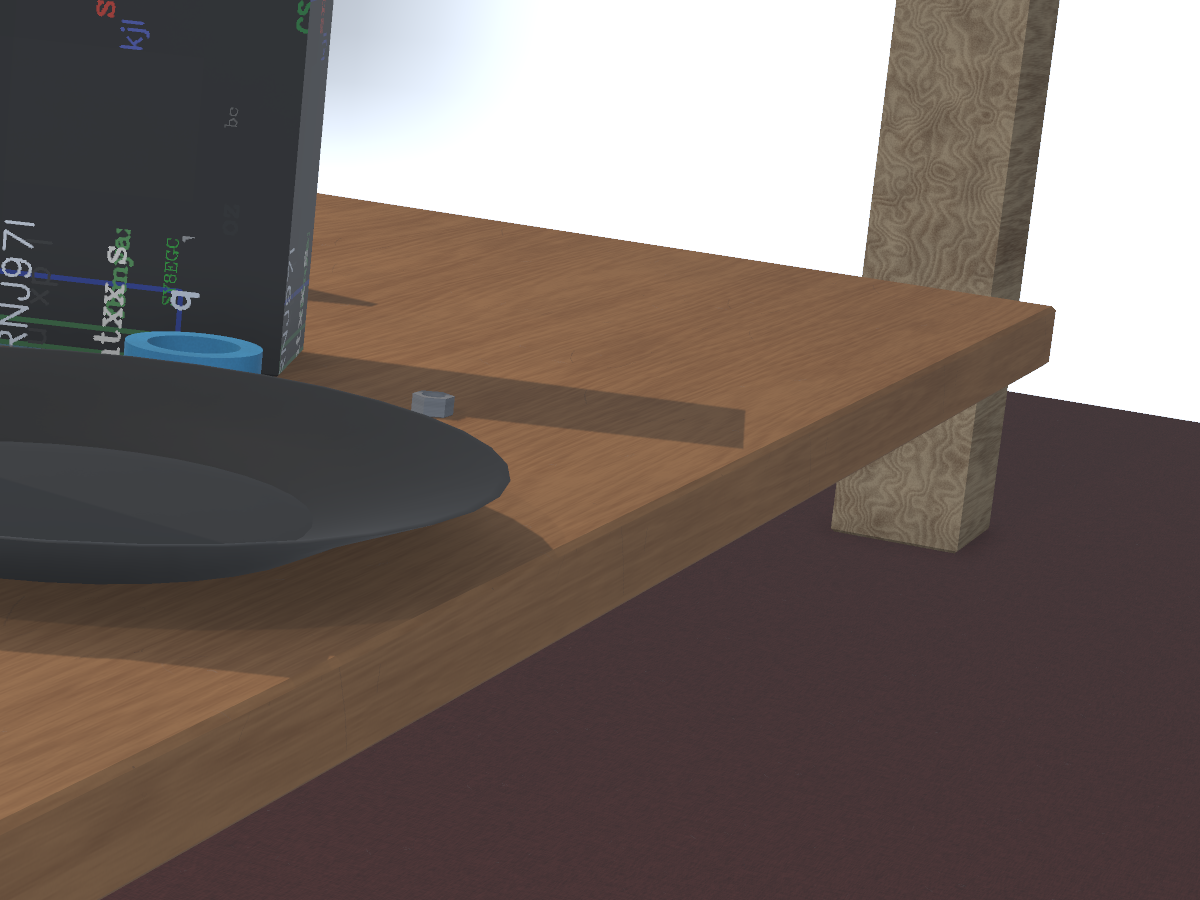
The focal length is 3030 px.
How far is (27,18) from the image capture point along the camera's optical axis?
42.42 inches

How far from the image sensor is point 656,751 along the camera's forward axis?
9.958 ft

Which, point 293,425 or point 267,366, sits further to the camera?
point 267,366

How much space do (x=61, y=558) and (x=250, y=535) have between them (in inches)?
3.67

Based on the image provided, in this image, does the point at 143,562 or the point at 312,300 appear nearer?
the point at 143,562

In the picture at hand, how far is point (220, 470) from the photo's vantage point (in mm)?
917

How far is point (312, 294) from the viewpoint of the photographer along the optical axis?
1.29m

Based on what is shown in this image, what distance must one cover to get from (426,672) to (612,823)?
6.636 ft

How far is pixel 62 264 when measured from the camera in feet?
3.59

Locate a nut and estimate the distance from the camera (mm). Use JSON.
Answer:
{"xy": [433, 403], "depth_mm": 1053}

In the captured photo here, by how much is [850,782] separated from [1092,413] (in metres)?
2.38

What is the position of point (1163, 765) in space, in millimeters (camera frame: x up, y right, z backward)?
(-331, 590, -3177)

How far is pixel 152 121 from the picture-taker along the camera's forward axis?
1.08m

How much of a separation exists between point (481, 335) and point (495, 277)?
0.544 ft

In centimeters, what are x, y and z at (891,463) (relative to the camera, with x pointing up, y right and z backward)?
(-1.8, 39.2, -407.3)

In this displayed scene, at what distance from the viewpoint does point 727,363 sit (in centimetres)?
123.1

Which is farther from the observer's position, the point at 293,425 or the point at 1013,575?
the point at 1013,575

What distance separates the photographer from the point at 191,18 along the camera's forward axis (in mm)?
1074
